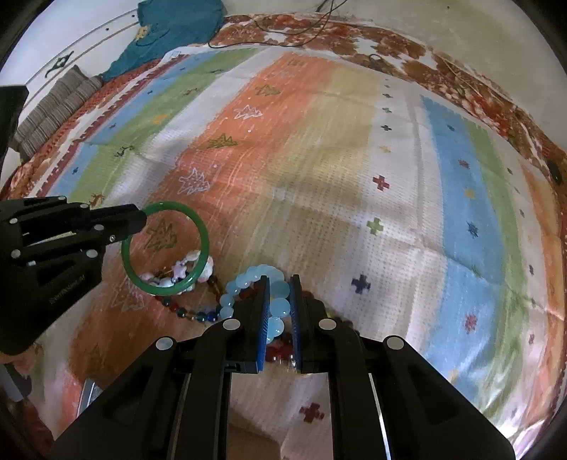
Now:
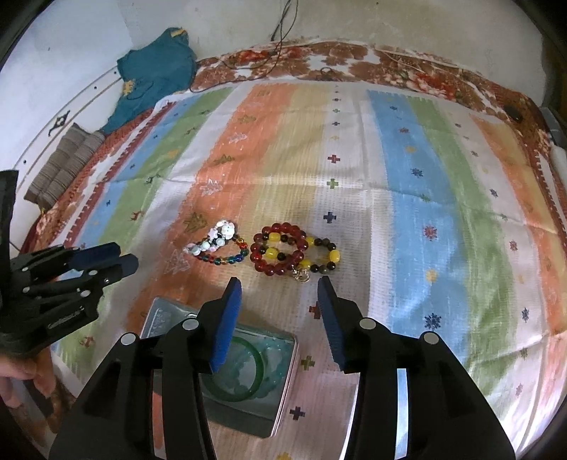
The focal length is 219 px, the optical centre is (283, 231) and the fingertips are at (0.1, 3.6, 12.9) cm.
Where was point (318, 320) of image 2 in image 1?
[309, 424]
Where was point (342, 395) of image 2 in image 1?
out of view
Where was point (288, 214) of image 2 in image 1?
[301, 263]
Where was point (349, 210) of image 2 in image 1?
[389, 277]
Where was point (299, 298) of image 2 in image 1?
[291, 395]
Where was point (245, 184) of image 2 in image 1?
[243, 189]
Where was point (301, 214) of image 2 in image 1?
[319, 267]
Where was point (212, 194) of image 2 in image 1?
[193, 195]
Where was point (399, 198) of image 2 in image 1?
[453, 271]
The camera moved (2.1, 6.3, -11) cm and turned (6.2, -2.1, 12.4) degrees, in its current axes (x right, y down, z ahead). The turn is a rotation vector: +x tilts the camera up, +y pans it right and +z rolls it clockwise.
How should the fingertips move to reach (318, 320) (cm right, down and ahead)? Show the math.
Match in image 1: (309, 424)
Lens distortion: too large to triangulate
Estimated depth ≈ 21.3 cm
Right of the camera ≈ 3.7 cm
Down from the camera ≈ 9.3 cm
From the fingertips = (right, down, depth) − fingertips = (3.7, 9.3, 21.3) − (0.1, 3.6, 12.9) = (3.6, 5.7, 8.4) cm
If I closed now, would that point be between the fingertips? no
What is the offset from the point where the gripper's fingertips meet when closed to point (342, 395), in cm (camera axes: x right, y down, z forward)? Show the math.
Match in image 1: out of view, so can't triangulate
Estimated depth ≈ 15.7 cm
Right of the camera ≈ 5.6 cm
Down from the camera ≈ 15.4 cm
From the fingertips = (right, down, depth) − fingertips = (5.6, 15.4, 15.7) − (0.1, 3.6, 12.9) = (5.5, 11.8, 2.8) cm
If I closed now, would that point be between the fingertips? no
